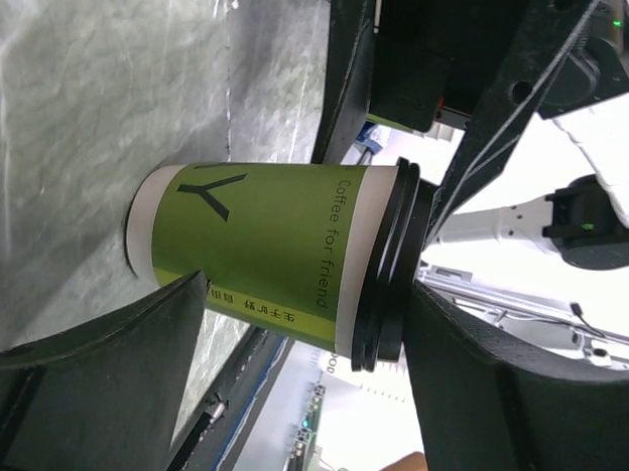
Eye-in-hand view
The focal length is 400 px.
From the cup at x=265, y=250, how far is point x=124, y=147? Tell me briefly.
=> ~7.1 cm
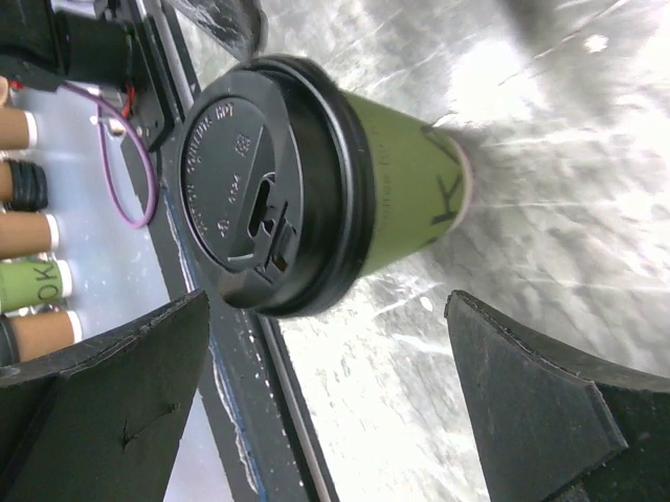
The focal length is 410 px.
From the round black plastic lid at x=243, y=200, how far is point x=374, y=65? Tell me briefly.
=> ~14.2 cm
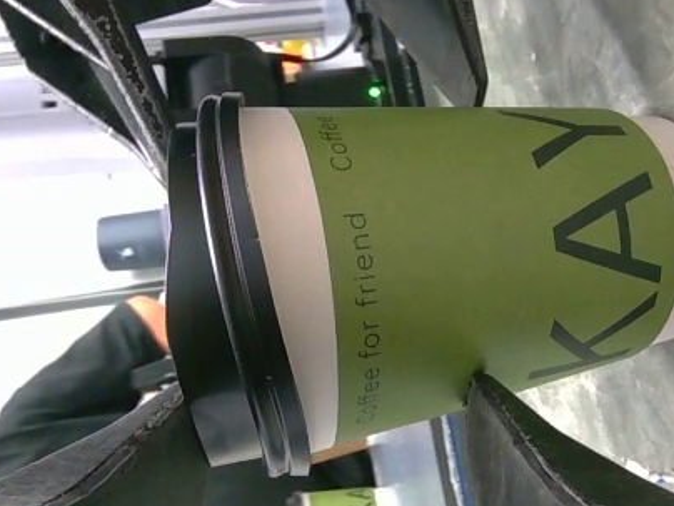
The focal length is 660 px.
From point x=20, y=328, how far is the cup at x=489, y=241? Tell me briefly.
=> ~282.8 cm
